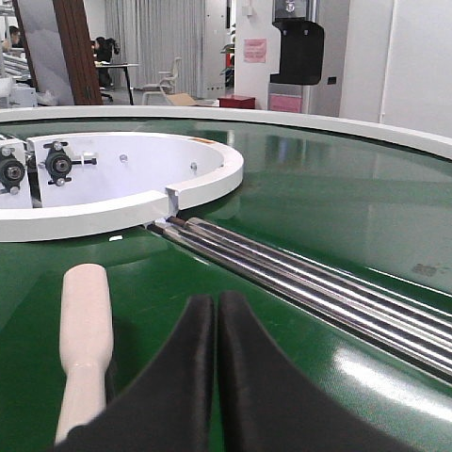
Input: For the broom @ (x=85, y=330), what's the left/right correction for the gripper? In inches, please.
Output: 3.6 inches to the left
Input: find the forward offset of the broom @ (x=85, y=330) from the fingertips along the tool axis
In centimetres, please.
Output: 18.3 centimetres
